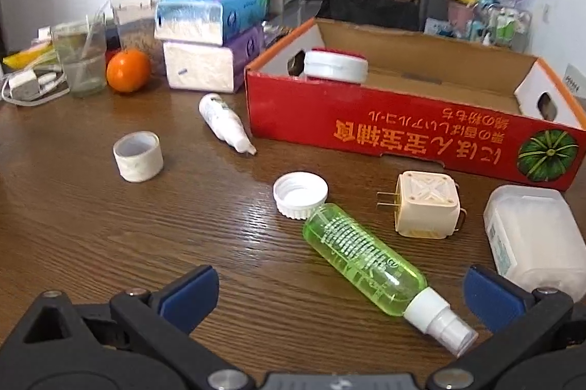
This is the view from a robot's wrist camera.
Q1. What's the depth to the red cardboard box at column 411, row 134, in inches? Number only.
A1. 13.5

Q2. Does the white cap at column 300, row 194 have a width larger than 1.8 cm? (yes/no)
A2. yes

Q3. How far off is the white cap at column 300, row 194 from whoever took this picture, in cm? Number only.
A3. 29.4

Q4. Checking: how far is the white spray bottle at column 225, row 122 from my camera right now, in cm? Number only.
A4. 36.0

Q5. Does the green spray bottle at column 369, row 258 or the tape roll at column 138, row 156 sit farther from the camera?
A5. tape roll

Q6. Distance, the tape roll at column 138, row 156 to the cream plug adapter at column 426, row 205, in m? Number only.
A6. 0.243

